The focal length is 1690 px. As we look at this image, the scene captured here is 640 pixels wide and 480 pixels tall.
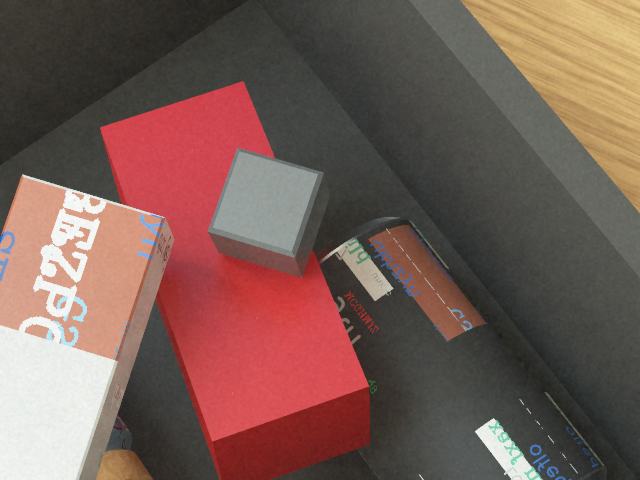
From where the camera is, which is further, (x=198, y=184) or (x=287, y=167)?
(x=198, y=184)

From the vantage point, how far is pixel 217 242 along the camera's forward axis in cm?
52.9

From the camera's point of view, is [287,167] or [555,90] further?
[555,90]

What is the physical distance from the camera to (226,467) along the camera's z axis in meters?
0.538

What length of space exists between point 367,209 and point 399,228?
0.064m

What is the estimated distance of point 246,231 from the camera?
0.517m

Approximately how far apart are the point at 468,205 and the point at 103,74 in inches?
6.54

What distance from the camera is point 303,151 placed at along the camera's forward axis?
0.676 m

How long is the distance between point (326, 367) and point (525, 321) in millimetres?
128

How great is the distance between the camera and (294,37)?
2.228 ft

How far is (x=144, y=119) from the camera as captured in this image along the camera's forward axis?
57.0cm

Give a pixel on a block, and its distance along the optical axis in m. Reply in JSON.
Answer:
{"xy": [234, 311], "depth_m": 0.536}

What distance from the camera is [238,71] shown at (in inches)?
27.11

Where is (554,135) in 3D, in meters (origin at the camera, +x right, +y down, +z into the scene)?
(0.068, -0.030, 0.493)

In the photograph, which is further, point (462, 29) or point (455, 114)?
point (455, 114)

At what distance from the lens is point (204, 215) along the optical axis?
1.812ft

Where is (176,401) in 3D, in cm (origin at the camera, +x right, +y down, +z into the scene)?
(-5.5, 6.2, 64.5)

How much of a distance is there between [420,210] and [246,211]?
0.159 metres
